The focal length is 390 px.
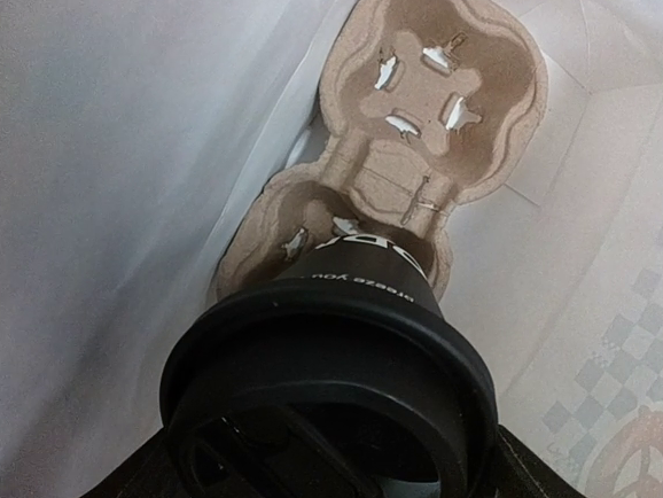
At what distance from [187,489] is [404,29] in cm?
22.3

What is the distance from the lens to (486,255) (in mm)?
224

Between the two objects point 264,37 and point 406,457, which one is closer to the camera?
point 406,457

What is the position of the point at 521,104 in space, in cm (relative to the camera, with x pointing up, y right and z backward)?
(7.5, 9.8, -17.8)

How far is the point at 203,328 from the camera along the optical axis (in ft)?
0.269

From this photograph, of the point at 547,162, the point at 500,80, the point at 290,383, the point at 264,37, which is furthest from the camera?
the point at 547,162

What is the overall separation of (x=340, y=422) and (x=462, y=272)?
0.582ft

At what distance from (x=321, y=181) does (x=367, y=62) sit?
6.8cm

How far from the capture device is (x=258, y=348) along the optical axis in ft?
0.246

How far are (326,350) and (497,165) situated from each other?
155 millimetres

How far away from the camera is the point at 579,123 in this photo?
20.5cm

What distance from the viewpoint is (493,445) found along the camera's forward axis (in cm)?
7.5

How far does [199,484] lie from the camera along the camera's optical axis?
2.93 inches

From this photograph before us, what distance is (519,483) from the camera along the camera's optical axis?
2.42 inches

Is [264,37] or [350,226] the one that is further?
[350,226]

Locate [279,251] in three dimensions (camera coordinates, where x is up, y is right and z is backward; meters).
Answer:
(-0.001, -0.026, -0.198)

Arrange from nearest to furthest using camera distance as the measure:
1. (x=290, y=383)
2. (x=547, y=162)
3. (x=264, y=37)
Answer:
(x=290, y=383) → (x=264, y=37) → (x=547, y=162)

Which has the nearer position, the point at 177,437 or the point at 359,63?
the point at 177,437

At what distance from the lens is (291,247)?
202 mm

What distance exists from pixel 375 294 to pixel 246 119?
5.20 inches

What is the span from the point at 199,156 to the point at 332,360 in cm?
13.5

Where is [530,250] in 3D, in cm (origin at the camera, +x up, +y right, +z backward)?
(-0.1, 11.7, -21.1)

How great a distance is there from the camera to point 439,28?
18.1 cm
